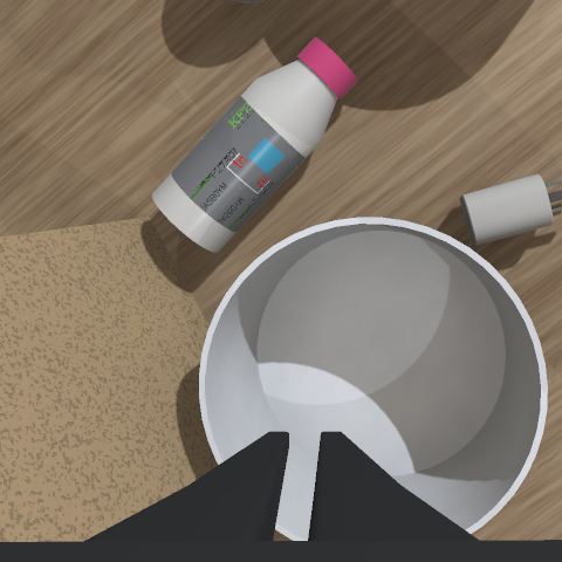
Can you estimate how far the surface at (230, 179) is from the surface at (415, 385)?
Approx. 14.4 cm

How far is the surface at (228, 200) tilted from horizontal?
Approx. 36 degrees

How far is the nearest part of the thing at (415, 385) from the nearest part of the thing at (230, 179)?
Approx. 2.9 cm

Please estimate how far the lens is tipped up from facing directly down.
Approx. 12 degrees

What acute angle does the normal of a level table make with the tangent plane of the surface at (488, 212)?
Approx. 89 degrees

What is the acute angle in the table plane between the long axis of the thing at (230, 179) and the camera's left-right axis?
Approx. 46 degrees

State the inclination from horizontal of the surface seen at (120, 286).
Approx. 78 degrees

